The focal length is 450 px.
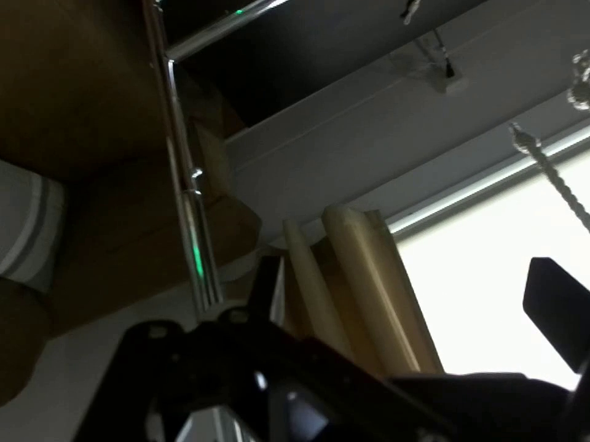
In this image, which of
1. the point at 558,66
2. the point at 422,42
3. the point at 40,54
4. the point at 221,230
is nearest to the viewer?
the point at 40,54

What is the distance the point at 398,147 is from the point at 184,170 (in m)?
1.114

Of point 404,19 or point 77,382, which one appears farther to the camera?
point 77,382

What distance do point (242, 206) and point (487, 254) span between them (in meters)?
0.698

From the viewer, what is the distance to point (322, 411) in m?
0.082

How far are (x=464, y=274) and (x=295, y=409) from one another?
1227 millimetres

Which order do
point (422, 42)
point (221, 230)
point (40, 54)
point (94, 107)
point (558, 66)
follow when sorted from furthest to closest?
point (422, 42)
point (558, 66)
point (221, 230)
point (94, 107)
point (40, 54)

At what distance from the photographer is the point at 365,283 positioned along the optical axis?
109.8 cm

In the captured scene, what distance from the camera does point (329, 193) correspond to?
1504 mm

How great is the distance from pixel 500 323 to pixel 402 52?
3.436ft

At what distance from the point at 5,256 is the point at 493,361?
1245 millimetres

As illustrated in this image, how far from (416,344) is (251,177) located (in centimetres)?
88.9

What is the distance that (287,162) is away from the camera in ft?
5.372

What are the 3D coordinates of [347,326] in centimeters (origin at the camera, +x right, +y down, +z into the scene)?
(13.0, 26.0, 110.0)

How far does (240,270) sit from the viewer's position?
138.6 centimetres

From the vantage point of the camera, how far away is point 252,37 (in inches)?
43.11

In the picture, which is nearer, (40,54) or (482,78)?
(40,54)

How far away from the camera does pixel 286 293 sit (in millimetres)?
1196

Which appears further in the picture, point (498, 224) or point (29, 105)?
point (498, 224)

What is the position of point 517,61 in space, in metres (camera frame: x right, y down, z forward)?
(0.736, -0.527, 1.457)

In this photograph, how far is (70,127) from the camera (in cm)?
113.3

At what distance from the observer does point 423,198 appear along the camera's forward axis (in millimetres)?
1338

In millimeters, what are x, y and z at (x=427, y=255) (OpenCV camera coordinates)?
(382, 99, 1282)
